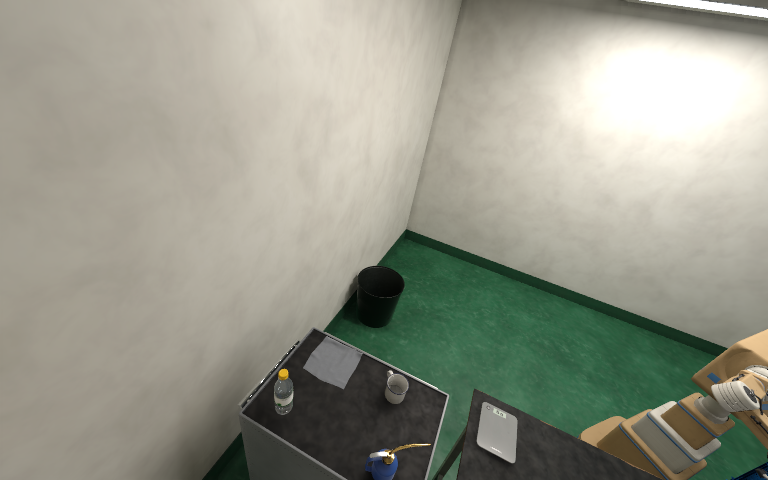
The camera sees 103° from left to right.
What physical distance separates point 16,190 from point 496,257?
3.747 m

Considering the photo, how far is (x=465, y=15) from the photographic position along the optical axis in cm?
275.4

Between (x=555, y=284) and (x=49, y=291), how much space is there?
3.983m

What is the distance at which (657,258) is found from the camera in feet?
9.878

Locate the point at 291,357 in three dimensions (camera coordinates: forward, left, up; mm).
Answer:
(1312, 398, -506)

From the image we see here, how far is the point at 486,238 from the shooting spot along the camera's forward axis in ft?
11.924

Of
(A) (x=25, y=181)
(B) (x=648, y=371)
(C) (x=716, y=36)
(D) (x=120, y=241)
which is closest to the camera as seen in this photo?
(A) (x=25, y=181)

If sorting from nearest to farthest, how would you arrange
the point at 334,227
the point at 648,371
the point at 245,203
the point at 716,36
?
the point at 245,203 < the point at 334,227 < the point at 716,36 < the point at 648,371

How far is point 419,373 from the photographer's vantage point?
243.8cm

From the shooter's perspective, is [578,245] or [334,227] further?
[578,245]

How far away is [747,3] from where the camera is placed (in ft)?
5.672

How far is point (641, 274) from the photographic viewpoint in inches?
123.38

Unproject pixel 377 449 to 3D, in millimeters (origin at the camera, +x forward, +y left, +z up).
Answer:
(1075, 23, -739)

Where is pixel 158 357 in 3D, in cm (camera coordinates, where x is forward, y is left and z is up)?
(102.8, 76.1, -39.6)

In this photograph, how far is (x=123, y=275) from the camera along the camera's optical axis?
0.821m

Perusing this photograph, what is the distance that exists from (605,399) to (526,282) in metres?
1.408

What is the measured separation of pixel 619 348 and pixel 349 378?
10.197 ft

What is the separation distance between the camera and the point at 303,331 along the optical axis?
2.092 metres

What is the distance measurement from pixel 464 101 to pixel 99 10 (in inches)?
117.40

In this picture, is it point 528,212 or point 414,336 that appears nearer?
point 414,336

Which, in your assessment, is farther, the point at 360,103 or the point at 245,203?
the point at 360,103

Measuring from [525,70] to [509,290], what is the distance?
89.08 inches

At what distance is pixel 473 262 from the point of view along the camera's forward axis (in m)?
3.840
